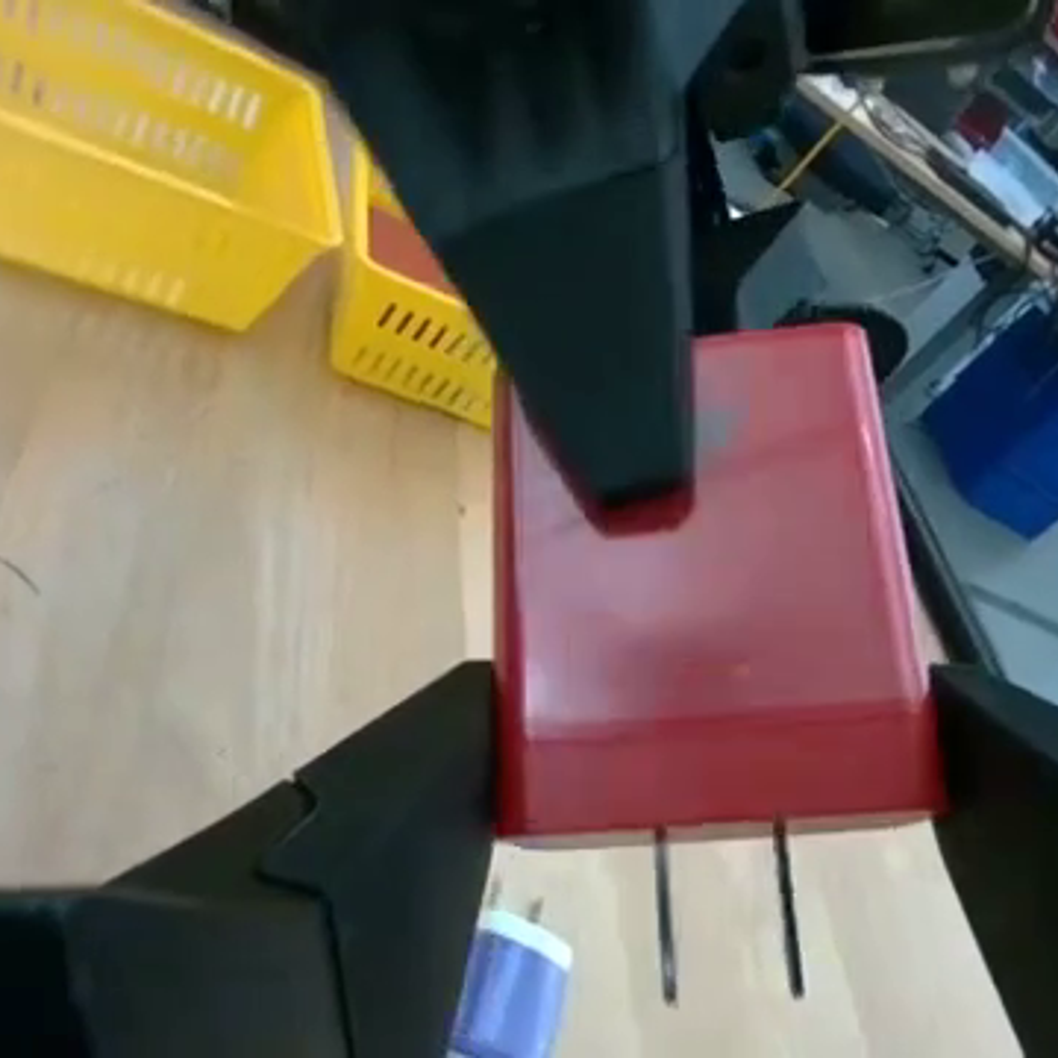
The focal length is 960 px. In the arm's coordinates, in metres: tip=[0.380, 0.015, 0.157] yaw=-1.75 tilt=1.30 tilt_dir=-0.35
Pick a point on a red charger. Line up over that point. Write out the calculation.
Red charger: pixel (709, 633)
Going straight down, the gripper lands at: (706, 696)
Error right in the picture ≈ -0.009 m
Error up in the picture ≈ -0.006 m, ignoring height (the point only appears above the landing spot because of the viewpoint)
Picture right, in the arm's axes = (cos(yaw), sin(yaw)) = (cos(-1.75), sin(-1.75)) = (-0.178, -0.984)
Picture up, in the arm's axes = (-sin(yaw), cos(yaw)) = (0.984, -0.178)
Move = error right × picture right + error up × picture up = -0.009 × (-0.178, -0.984) + (-0.006) × (0.984, -0.178) = (-0.004, 0.010) m
New position = tip + move = (0.380, 0.015) + (-0.004, 0.010) = (0.376, 0.025) m
Length of the move = √((-0.004)² + 0.010²) = 0.011 m
Already lined up (within 0.02 m)? 0.011 < 0.02, so yes
